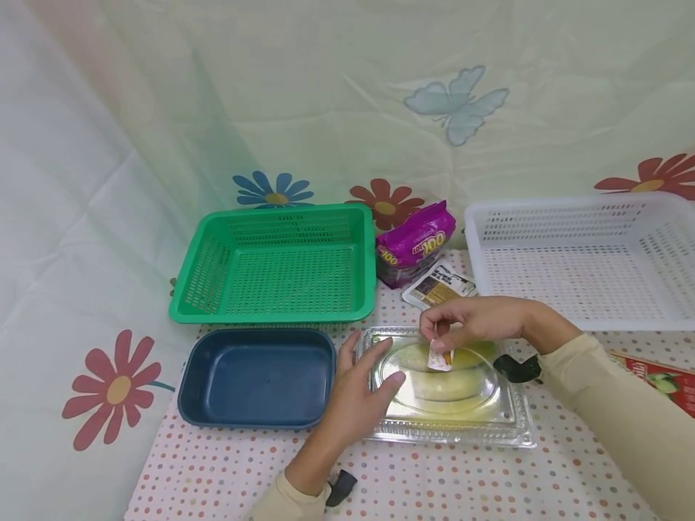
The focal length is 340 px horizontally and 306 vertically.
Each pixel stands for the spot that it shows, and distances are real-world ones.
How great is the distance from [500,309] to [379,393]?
0.19 metres

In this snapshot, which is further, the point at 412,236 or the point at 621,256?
the point at 621,256

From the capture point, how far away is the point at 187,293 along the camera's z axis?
0.62 meters

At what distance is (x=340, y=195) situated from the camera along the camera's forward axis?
0.65m

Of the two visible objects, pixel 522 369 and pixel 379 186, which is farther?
pixel 379 186

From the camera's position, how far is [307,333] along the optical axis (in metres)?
0.65

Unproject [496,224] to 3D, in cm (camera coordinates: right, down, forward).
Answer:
(27.6, -7.4, 65.0)

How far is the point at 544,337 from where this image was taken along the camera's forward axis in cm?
39.5

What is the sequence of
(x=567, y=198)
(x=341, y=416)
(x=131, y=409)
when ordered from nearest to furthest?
(x=341, y=416) → (x=131, y=409) → (x=567, y=198)

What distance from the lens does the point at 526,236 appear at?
0.66m

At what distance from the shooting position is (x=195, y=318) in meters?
0.63

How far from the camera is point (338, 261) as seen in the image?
0.71m

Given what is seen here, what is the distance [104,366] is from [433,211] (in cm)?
55.1

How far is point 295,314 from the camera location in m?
0.66

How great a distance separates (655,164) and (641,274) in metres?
0.21

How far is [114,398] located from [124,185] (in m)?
0.34

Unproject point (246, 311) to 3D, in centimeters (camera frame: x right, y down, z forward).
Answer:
(-20.0, 11.2, 67.4)

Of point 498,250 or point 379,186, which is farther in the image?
point 498,250

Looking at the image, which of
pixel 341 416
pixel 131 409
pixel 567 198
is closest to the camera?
pixel 341 416

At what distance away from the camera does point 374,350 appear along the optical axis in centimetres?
48.3

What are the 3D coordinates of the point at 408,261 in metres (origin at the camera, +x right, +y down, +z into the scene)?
(0.100, 0.002, 0.566)

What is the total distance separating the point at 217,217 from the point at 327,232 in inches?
9.18

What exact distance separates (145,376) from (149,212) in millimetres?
293
